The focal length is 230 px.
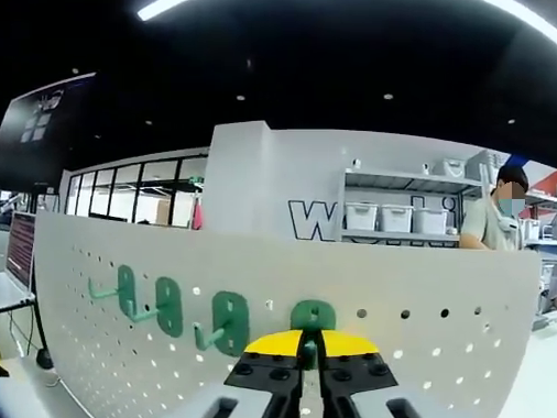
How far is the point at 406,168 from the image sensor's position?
7.725ft

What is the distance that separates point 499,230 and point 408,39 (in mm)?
1694

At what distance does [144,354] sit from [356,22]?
2205 mm

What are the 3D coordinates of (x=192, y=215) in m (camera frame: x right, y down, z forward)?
(-1.077, 0.066, 2.762)

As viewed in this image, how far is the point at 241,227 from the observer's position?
259.1 centimetres

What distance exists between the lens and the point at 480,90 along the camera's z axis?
1481mm

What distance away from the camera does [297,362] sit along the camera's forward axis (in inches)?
2.80

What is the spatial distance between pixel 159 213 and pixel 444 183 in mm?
4286

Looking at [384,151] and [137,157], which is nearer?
[384,151]

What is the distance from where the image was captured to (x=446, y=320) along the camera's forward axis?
99 mm

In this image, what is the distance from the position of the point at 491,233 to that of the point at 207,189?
2.797 m

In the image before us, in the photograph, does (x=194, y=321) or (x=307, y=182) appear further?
(x=307, y=182)

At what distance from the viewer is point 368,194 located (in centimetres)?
240.0

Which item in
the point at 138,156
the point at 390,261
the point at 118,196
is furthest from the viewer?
the point at 118,196

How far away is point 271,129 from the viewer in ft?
9.742

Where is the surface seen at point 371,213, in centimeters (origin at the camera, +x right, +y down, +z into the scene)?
(82.3, 4.0, 195.5)

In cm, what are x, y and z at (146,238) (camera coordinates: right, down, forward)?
(-10.1, 2.1, 15.7)

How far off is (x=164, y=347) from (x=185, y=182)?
3.927 m

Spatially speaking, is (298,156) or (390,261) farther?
(298,156)

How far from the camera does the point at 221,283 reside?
0.136 m

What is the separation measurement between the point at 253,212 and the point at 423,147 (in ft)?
7.104

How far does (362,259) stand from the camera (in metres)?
0.118

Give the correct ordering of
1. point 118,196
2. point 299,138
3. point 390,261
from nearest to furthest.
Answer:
point 390,261 < point 299,138 < point 118,196
